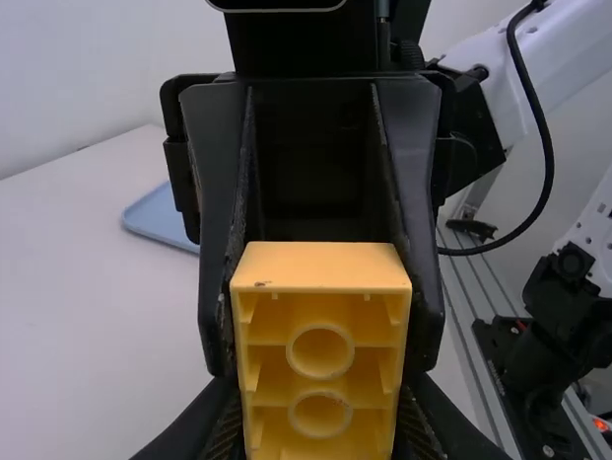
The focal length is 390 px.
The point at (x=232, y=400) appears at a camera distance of 70 millimeters.
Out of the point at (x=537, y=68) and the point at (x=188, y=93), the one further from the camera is the point at (x=537, y=68).
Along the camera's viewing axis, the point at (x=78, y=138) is 712 millimeters out.
